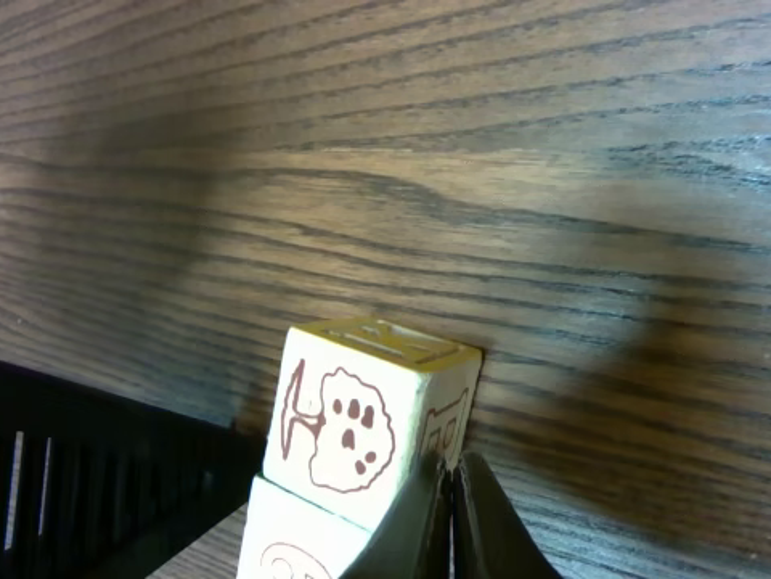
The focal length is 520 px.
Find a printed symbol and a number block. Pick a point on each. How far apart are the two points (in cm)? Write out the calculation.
Printed symbol: at (350, 428), depth ≈ 9.2 cm
Number block: at (376, 378), depth ≈ 9.0 cm
Offset across the image ≈ 1.0 cm
Depth offset = 9.2 − 9.0 = 0.2 cm
Total distance = √(offset across the image² + depth offset²) = √(1.0² + 0.2²) = 1.0 cm
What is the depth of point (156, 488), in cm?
11.3
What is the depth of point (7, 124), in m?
0.180
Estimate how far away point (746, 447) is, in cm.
9.4
